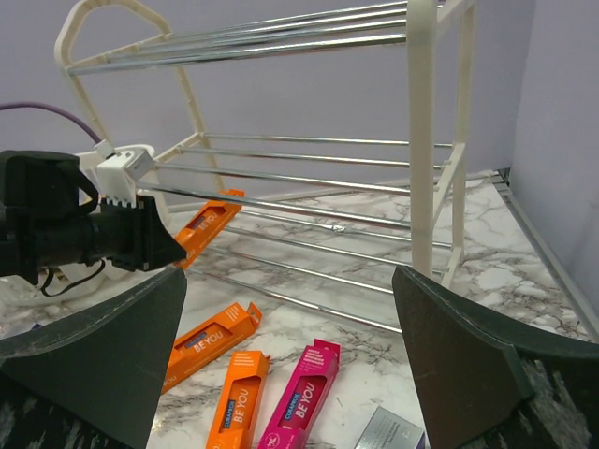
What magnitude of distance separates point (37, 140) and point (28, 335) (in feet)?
3.069

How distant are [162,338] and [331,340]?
38.6 centimetres

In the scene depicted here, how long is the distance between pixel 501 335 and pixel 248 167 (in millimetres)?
766

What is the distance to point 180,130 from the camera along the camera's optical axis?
30.48 inches

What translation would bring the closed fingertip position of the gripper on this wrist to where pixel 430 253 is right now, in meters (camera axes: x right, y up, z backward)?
(0.125, -0.005, -0.193)

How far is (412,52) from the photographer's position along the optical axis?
9.50 inches

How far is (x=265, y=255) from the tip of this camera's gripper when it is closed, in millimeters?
511

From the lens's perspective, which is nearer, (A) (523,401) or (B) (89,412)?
(A) (523,401)

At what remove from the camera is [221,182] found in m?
0.712

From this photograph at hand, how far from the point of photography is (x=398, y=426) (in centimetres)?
34.2

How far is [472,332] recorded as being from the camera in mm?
80

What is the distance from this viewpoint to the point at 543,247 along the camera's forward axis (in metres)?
0.572

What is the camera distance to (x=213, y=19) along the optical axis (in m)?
0.636

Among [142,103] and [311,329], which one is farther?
[142,103]

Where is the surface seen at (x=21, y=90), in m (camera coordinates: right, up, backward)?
(-0.579, 0.281, -0.748)

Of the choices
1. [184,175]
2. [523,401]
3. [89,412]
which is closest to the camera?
[523,401]

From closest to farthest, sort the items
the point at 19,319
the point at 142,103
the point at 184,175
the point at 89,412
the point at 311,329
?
the point at 89,412 < the point at 311,329 < the point at 19,319 < the point at 142,103 < the point at 184,175

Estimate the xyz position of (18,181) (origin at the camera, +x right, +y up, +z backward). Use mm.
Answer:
(-279, 44, -357)

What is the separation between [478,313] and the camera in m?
0.091

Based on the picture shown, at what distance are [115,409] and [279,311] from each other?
45.5cm

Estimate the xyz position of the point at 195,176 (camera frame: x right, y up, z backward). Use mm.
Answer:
(-243, 114, -834)

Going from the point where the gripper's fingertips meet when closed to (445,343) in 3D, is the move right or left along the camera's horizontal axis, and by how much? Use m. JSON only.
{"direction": "right", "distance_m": 0.043}

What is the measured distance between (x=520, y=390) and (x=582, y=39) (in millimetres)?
607

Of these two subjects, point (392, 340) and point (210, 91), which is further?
point (210, 91)

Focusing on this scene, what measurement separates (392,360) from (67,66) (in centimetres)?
54.1

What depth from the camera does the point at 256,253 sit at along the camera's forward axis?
66.5cm

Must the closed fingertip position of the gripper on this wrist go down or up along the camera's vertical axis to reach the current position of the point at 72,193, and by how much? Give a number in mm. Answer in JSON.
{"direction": "up", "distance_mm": 56}
